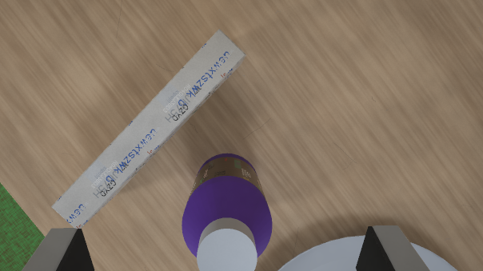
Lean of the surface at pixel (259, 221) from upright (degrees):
32
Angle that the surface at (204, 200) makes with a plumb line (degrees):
32
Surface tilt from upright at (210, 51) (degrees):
90
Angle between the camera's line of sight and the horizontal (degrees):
81
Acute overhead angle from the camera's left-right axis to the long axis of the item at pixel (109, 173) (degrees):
46
